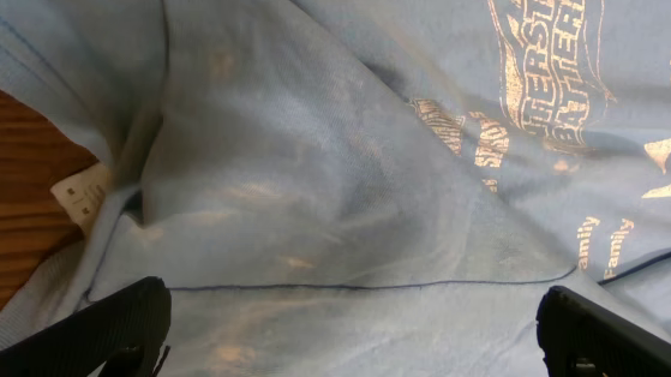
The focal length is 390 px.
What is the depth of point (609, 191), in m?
0.201
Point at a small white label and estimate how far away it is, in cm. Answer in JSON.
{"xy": [79, 191], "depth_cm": 14.3}
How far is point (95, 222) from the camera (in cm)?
14.3
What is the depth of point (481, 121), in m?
0.174
